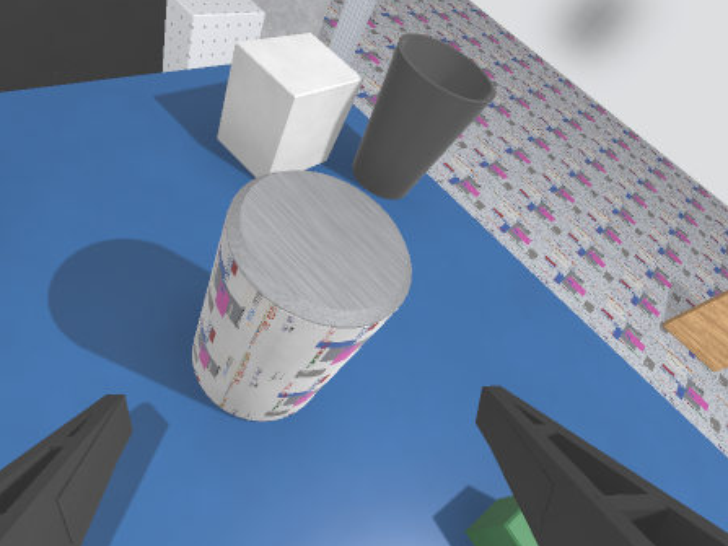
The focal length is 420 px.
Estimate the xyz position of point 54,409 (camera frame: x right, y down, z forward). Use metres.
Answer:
(-0.142, 0.062, 0.170)

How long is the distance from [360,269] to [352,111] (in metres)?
0.330

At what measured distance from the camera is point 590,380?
1.149 ft

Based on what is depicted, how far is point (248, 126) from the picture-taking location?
0.986 ft

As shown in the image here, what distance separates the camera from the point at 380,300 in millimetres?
147

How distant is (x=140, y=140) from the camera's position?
0.290 metres

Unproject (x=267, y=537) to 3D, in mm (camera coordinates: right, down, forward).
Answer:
(-45, 122, 180)

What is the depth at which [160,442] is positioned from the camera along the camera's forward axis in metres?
0.183

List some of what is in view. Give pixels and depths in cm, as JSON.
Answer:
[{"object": "box", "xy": [285, 103], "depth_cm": 27.3}, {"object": "can", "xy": [295, 290], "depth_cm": 13.3}, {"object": "cup", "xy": [419, 113], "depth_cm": 30.9}]

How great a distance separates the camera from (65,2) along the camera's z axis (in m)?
0.483

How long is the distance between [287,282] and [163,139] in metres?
0.232

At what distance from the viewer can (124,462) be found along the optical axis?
171 millimetres

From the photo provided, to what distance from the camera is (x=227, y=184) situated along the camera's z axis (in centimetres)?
30.2
